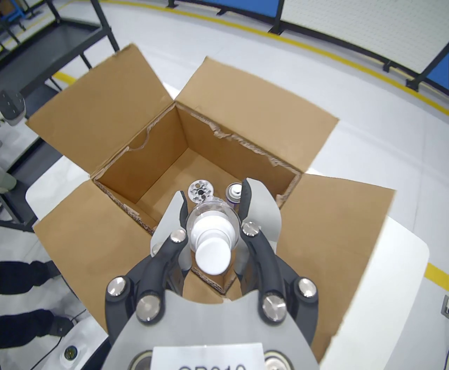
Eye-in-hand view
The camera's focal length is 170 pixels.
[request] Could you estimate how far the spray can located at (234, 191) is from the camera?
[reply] 13.3 inches
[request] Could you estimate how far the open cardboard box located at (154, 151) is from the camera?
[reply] 15.4 inches
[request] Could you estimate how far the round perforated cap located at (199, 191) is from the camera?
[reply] 15.4 inches
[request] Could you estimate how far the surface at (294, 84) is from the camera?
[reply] 56.9 inches
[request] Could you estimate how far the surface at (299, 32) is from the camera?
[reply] 67.2 inches
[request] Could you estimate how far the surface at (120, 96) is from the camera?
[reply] 11.8 inches
